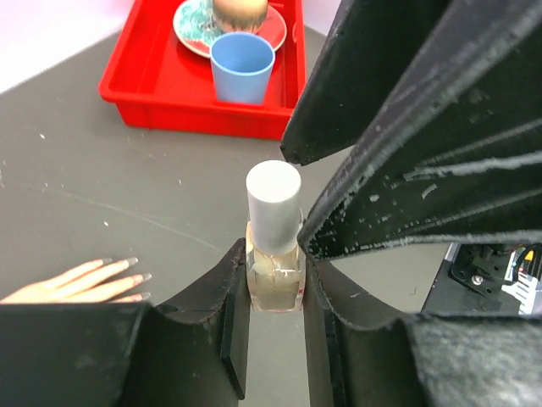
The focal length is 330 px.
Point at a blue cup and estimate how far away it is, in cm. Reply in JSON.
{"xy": [241, 55], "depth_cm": 48.4}
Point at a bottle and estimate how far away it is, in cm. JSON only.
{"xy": [275, 258], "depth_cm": 10.9}
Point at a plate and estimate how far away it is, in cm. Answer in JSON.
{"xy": [196, 30], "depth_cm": 64.1}
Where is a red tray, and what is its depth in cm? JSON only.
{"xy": [158, 84], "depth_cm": 57.4}
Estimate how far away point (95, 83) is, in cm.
55.8
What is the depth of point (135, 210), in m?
0.451
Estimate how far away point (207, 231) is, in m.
0.449
